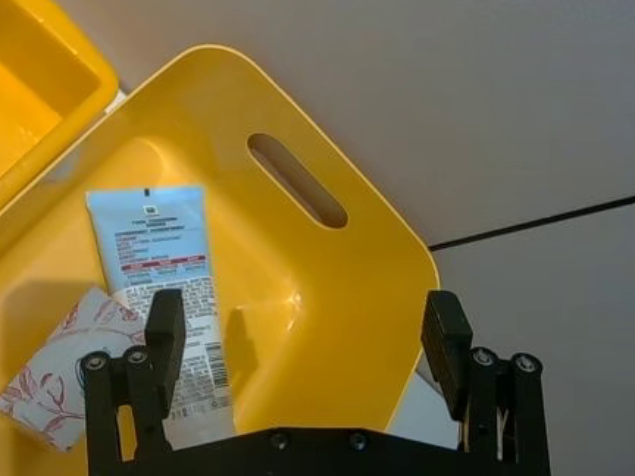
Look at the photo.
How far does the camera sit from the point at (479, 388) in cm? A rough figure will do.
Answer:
Looks like 15 centimetres.
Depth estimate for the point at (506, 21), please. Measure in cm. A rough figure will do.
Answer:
About 22 centimetres.
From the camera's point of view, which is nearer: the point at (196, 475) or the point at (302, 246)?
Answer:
The closer one is the point at (196, 475).
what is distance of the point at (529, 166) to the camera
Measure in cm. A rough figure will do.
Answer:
It's about 27 centimetres away.
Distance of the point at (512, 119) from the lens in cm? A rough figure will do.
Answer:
Estimated at 25 centimetres.
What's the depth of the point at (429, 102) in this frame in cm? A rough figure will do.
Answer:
Roughly 27 centimetres from the viewpoint.
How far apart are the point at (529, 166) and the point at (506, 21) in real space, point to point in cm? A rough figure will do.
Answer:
That's roughly 7 centimetres.
